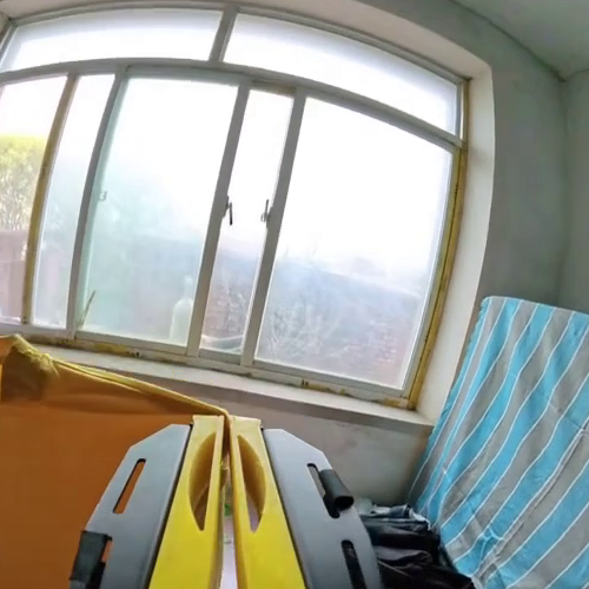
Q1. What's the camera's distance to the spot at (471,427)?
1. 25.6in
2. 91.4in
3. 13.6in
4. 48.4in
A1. 4

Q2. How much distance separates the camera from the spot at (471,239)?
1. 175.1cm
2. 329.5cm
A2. 1

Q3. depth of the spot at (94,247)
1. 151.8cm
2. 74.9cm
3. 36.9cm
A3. 1

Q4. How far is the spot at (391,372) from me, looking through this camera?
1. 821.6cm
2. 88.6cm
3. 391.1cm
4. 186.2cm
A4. 4

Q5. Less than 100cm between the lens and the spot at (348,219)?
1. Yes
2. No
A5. 2

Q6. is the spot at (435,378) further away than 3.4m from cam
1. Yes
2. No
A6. 2

